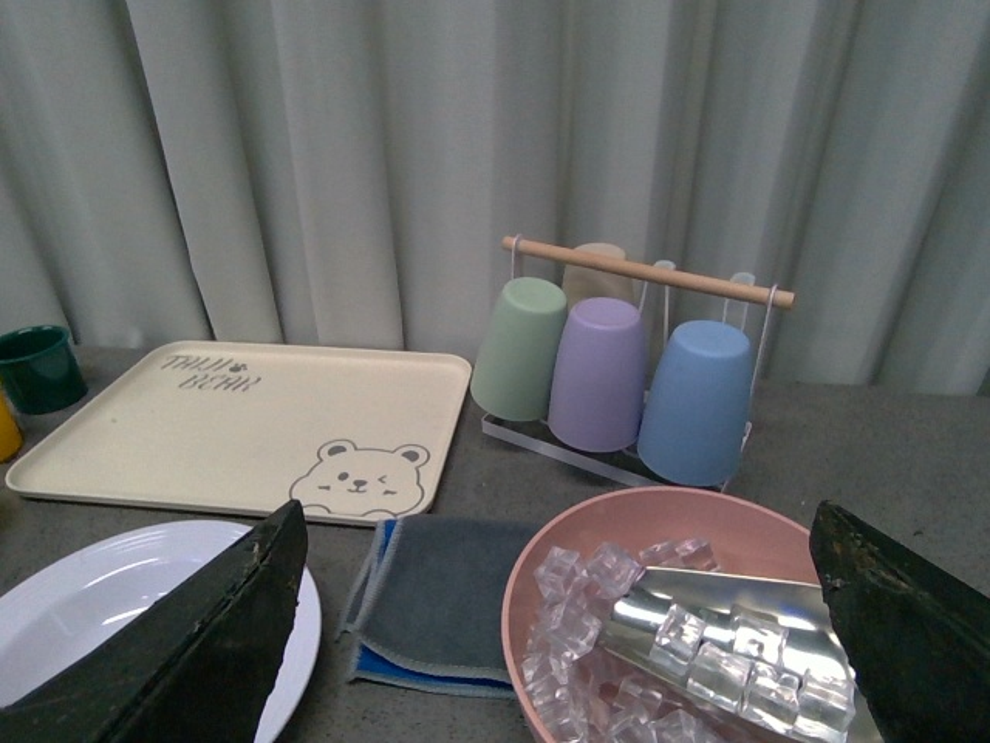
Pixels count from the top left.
> In the picture, is the pink bowl near (x=758, y=542) further left or further right than the plate near (x=84, y=596)?
Right.
> If the gripper were moved 5 inches forward, would its fingertips stop short of the pink bowl near (x=758, y=542)?
Yes.
> So if the arm pushes the gripper 4.5 inches forward, do the fingertips end up past the plate near (x=84, y=596) or not?
No.
